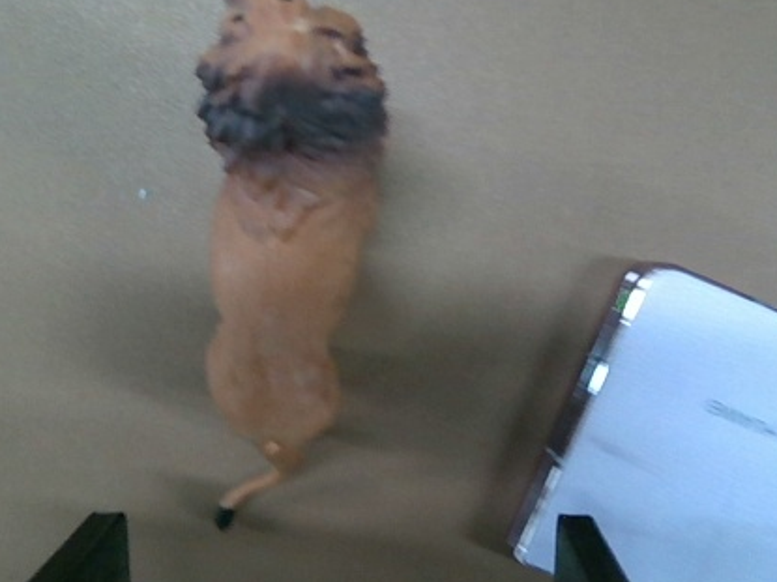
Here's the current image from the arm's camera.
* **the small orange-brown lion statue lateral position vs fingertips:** 0.8 centimetres left
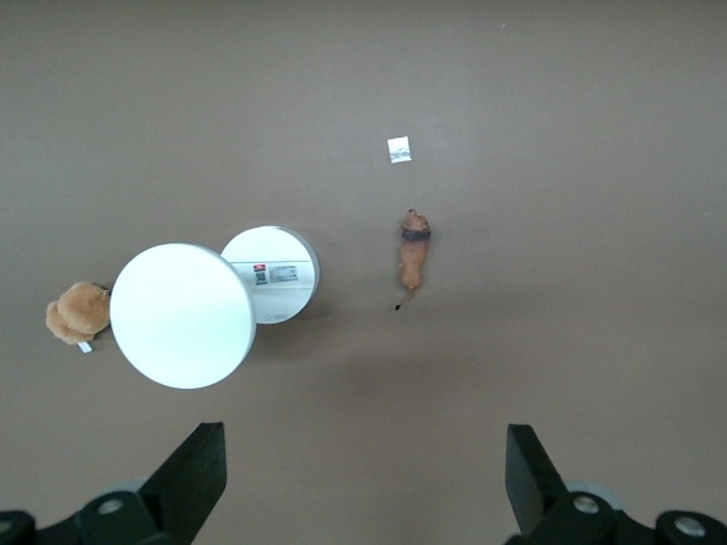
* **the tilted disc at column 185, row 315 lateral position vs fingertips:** 15.7 centimetres left
